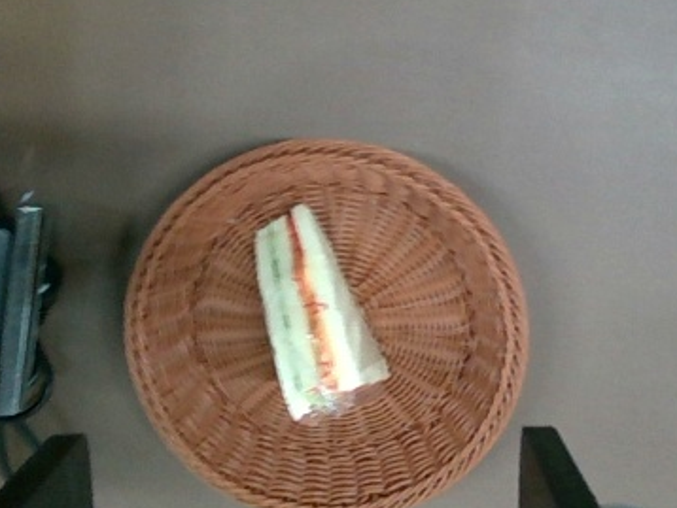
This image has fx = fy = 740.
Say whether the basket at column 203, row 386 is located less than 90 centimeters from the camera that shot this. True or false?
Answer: True.
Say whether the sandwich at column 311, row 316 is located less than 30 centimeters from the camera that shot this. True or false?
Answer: False.
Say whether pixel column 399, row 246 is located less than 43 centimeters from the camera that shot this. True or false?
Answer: False.
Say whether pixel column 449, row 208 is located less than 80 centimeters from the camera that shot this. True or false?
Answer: True.
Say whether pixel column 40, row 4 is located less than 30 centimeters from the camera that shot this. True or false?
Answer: False.
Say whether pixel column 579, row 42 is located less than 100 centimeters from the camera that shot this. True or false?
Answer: True.
